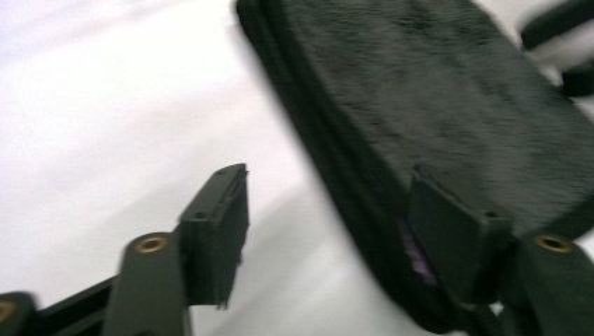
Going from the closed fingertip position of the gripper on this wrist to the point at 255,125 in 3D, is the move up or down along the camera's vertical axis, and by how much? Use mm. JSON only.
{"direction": "up", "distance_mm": 30}

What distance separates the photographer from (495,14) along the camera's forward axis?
0.227m

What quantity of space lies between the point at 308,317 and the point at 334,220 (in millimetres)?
42

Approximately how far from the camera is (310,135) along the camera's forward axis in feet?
0.507

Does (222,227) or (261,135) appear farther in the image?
(261,135)

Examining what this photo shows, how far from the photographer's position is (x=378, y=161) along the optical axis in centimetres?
14.1

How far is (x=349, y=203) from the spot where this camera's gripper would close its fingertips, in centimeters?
2.9

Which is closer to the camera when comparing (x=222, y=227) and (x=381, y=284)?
(x=222, y=227)

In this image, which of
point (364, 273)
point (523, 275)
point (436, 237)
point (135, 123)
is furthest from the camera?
point (135, 123)

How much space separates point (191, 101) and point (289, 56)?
0.061 m

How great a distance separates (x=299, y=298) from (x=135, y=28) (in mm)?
180

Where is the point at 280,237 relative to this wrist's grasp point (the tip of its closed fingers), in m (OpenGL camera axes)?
(-0.017, -0.023, -0.021)

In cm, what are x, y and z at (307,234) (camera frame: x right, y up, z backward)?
(0.4, -3.0, -13.6)

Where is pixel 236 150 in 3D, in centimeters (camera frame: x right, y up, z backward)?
(-3.1, 0.9, -15.2)

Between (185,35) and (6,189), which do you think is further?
(185,35)

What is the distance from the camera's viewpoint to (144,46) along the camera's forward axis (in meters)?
0.177

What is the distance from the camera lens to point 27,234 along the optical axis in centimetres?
12.5

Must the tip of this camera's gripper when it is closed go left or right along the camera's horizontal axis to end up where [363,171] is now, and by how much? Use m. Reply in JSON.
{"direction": "right", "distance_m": 0.021}

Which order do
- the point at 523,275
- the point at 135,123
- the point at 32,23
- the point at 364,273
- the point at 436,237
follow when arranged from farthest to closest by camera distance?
the point at 32,23 > the point at 135,123 > the point at 364,273 > the point at 436,237 > the point at 523,275

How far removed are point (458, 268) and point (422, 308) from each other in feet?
0.131

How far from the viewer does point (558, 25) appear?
0.570ft

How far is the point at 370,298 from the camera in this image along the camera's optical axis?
12.7 cm

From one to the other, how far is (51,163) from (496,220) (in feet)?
0.573

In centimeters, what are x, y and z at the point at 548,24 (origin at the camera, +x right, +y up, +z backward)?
(14.5, 8.3, -17.5)

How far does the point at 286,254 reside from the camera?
13.2 cm

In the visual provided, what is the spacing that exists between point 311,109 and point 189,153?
66 mm

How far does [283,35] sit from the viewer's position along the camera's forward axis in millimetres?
179
